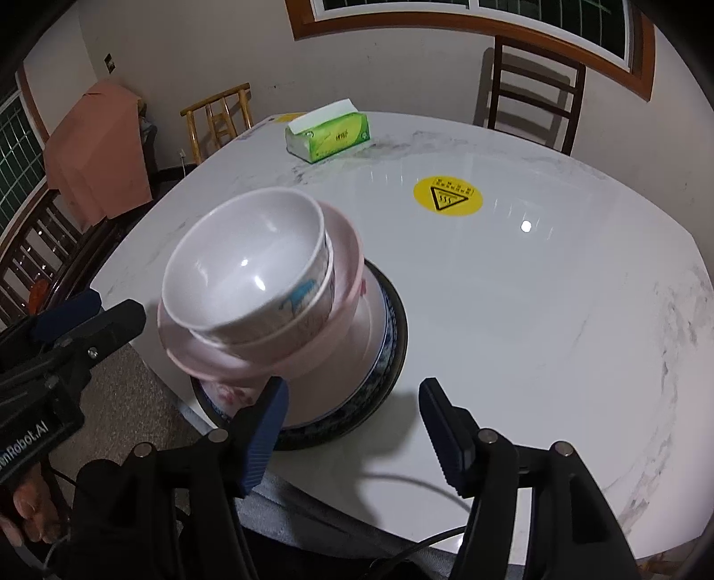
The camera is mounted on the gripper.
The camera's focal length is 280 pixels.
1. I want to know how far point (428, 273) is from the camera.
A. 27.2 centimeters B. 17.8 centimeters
A. 27.2 centimeters
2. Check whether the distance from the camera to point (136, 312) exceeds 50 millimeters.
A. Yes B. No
A. Yes
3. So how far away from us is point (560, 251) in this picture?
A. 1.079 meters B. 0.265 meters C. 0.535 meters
B. 0.265 meters
